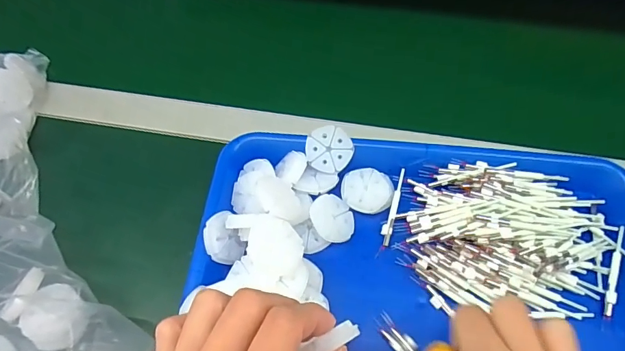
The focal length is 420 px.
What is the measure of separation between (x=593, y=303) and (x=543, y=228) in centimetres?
6.5

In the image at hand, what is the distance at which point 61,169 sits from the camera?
361mm

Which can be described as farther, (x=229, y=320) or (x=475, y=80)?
(x=475, y=80)

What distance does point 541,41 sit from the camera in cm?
63.7

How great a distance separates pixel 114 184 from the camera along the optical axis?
1.160 ft

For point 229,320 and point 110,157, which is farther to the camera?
point 110,157

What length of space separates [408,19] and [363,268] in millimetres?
550

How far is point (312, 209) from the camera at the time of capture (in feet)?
1.05

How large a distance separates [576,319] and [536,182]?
0.10 meters

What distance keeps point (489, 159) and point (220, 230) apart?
0.22 metres

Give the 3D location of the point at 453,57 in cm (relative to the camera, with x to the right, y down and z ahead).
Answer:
(23.9, -20.0, 71.4)

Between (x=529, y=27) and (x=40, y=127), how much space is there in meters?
0.67

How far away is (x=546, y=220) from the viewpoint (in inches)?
12.42

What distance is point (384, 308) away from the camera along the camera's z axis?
12.02 inches

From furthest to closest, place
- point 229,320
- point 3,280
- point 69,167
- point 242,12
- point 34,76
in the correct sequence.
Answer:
point 242,12
point 34,76
point 69,167
point 3,280
point 229,320

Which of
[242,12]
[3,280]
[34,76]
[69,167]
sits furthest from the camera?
[242,12]

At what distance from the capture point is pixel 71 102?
1.344ft

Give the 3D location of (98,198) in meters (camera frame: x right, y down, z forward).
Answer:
(-0.177, 0.019, 0.348)

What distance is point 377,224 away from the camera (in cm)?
33.4

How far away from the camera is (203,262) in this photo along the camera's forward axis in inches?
11.73

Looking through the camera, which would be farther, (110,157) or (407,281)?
(110,157)

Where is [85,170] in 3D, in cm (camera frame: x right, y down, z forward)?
(-19.6, -0.4, 36.3)

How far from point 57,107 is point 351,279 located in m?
0.33
